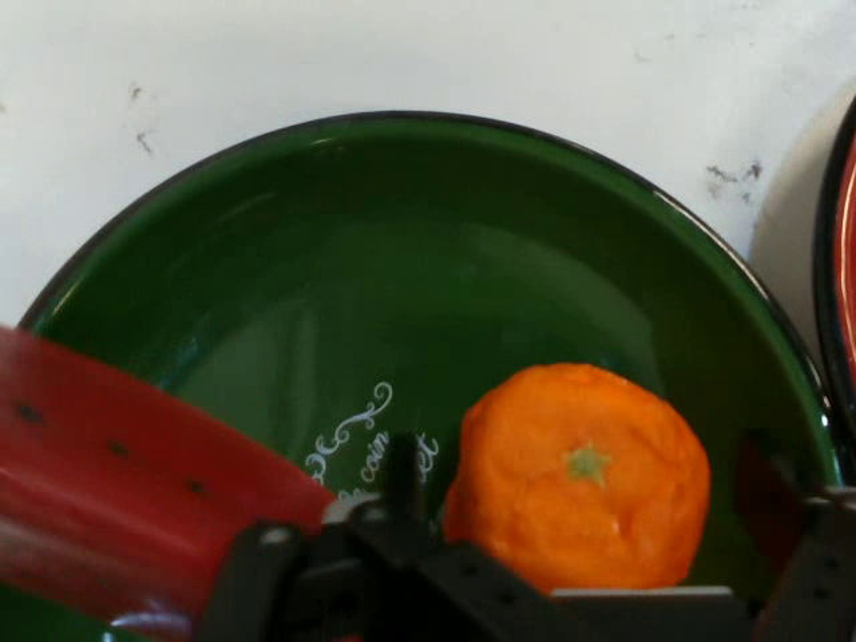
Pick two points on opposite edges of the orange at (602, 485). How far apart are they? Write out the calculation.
True size ≈ 5.6 cm
Edge pixels: (460, 454), (706, 509)
Size in the image = √((706 − 460)² + (509 − 454)²) = 252 px
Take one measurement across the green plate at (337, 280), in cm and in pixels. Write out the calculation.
True size ≈ 19.4 cm
Edge pixels: (105, 228), (825, 410)
Size in the image = √((825 − 105)² + (410 − 228)²) = 743 px
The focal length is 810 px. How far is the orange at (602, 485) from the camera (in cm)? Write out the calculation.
Distance from the camera = focal length × true size / size in the image = 810 × 5.6 / 252 = 18.0 cm
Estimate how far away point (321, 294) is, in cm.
24.3
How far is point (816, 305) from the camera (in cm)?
20.5
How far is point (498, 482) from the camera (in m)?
0.18
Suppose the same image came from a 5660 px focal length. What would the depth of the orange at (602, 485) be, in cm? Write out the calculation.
Distance from the camera = focal length × true size / size in the image = 5660 × 5.6 / 252 = 125.8 cm
